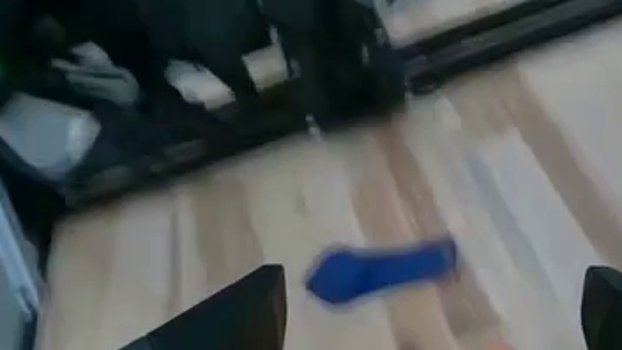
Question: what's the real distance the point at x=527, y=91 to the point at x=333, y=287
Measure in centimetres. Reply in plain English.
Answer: The distance separating the point at x=527, y=91 and the point at x=333, y=287 is roughly 28.3 cm.

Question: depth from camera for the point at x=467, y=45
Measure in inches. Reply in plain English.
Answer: The depth of the point at x=467, y=45 is 25.2 in.

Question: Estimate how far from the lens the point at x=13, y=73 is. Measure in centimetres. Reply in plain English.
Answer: In this image, the depth of the point at x=13, y=73 is roughly 35.7 cm.

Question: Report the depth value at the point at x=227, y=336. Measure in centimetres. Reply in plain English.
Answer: Along the camera's viewing axis, the point at x=227, y=336 is 7.7 cm out.

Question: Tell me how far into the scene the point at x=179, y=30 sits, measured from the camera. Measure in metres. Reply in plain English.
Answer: From where the picture was taken, the point at x=179, y=30 is about 0.392 m away.

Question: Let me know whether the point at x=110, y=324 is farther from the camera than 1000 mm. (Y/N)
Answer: N.

